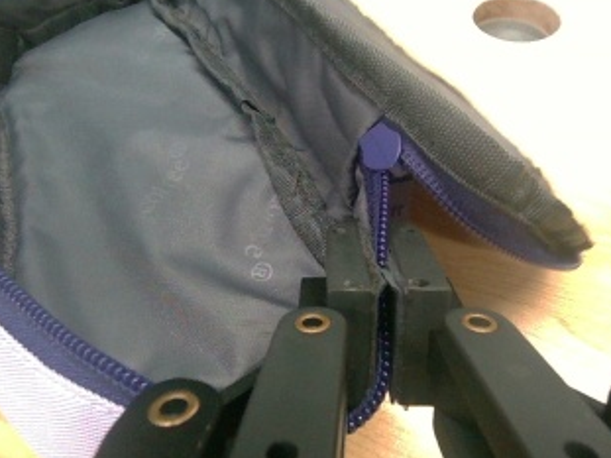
| distance from camera to the spot at column 568, row 315 | 147 mm |
| the spot at column 598, row 287 camera depth | 151 mm |
| camera range to the spot at column 527, row 282 | 155 mm |
